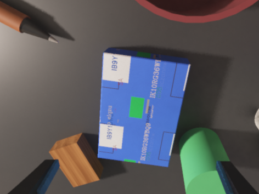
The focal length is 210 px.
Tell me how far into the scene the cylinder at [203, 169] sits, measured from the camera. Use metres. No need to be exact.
around 0.17 m
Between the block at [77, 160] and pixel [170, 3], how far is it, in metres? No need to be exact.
around 0.18 m
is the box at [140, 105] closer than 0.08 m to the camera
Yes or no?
no
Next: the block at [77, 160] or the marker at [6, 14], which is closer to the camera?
the marker
